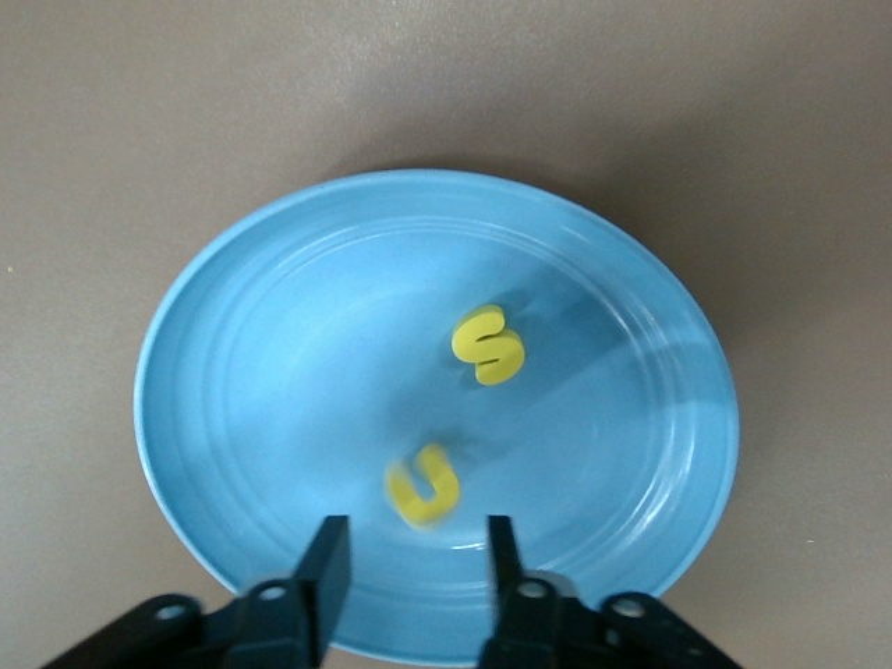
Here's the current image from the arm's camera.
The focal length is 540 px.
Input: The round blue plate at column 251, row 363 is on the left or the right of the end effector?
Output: left
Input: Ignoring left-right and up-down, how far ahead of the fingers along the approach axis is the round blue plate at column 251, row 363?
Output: approximately 23 millimetres
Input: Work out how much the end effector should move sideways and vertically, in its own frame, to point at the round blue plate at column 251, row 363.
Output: 57 millimetres left and 53 millimetres up
